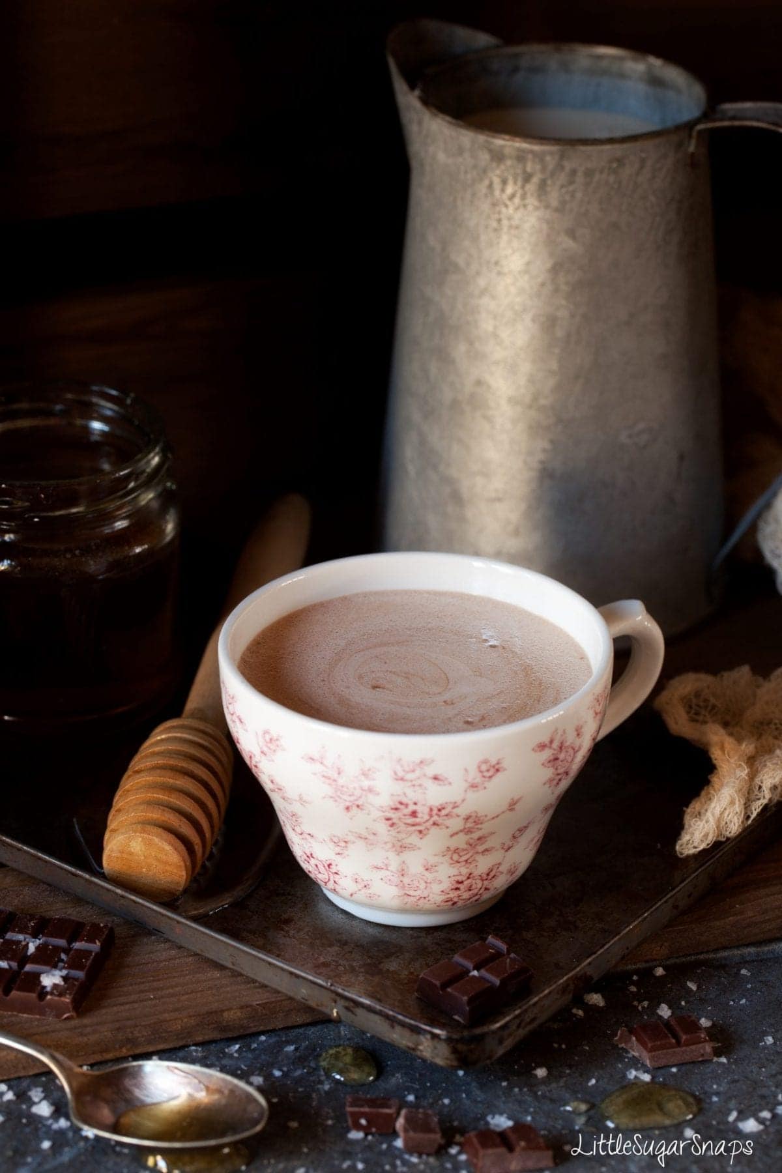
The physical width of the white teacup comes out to 8.9 centimetres.
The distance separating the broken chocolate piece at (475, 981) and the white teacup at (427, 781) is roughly 4.9 centimetres.
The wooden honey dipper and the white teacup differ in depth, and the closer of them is the white teacup.
